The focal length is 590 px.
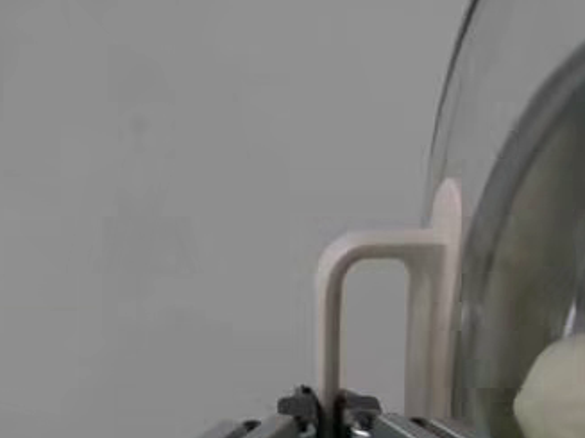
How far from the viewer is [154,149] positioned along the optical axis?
1.593 ft

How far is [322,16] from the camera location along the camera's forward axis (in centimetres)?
48.8

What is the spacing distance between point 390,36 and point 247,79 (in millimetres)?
122

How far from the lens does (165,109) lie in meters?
0.485

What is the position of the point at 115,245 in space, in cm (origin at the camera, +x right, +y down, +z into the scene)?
(-14.7, 2.3, 48.7)

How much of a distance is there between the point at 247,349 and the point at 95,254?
0.149 meters

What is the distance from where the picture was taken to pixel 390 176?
49.5 centimetres

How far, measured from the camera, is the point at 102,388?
1.612 feet

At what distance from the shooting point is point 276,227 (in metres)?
0.491

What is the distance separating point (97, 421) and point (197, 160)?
0.239 metres

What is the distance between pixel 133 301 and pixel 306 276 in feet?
0.482

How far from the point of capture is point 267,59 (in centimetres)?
48.7

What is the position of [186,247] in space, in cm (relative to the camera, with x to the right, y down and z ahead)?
(-8.7, 2.4, 48.8)

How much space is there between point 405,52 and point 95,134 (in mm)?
262

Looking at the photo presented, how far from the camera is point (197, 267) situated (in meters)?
0.489

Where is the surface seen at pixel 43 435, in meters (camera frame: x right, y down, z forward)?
(-0.215, 0.186, 0.493)

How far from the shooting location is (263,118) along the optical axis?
0.488 metres

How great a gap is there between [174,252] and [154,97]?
0.127 meters
